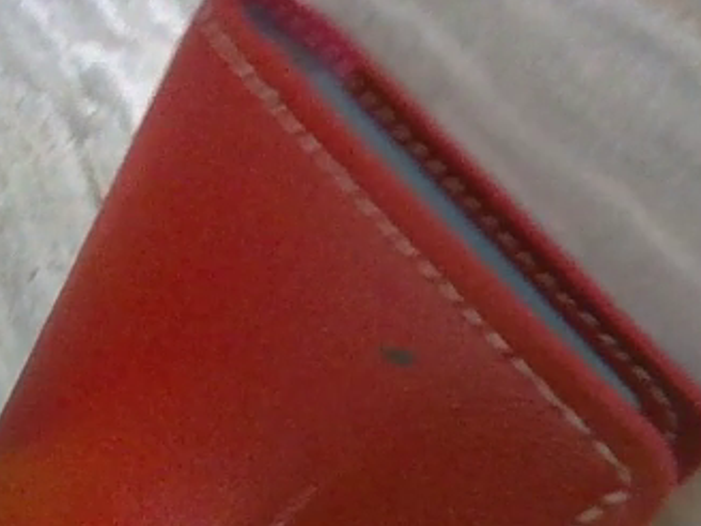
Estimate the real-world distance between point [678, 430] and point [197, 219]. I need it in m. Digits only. 0.055
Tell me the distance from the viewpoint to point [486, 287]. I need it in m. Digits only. 0.077
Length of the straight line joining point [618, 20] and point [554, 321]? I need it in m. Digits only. 0.031
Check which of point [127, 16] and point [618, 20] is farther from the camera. point [127, 16]
